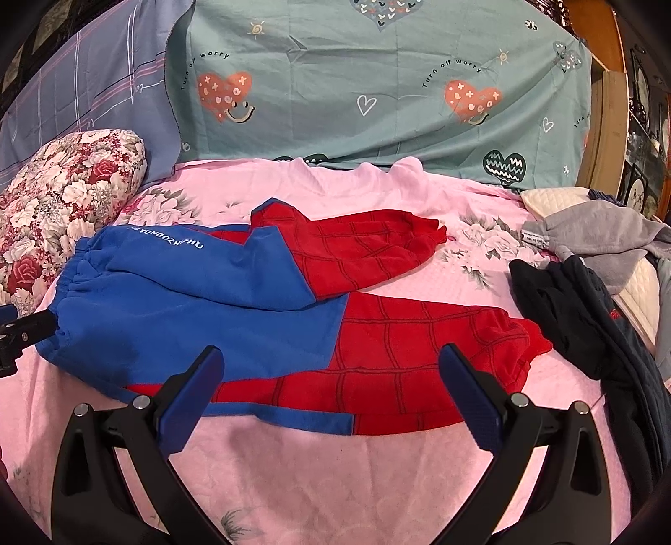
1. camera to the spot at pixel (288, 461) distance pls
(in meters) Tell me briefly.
About 0.144m from the camera.
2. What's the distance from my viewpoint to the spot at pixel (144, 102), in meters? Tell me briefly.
Roughly 0.410m from the viewpoint.
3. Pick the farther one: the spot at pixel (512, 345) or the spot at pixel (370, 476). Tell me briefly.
The spot at pixel (512, 345) is the farther one.
